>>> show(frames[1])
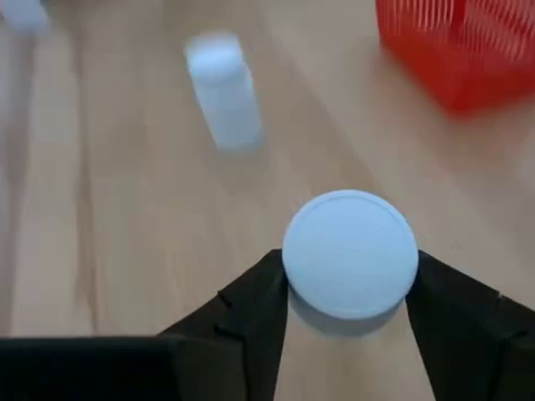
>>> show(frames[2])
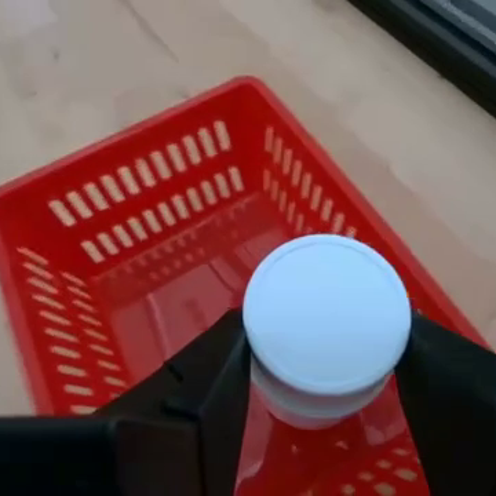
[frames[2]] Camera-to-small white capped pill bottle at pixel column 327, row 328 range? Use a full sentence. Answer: The distance between the lens and the small white capped pill bottle at pixel column 327, row 328 is 9.0 centimetres.
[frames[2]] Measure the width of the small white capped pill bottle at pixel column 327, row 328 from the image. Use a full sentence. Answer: The real width of the small white capped pill bottle at pixel column 327, row 328 is roughly 3.4 centimetres.
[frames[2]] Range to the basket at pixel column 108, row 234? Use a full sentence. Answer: Relative to the camera, the basket at pixel column 108, row 234 sits at a depth of 18.7 centimetres.
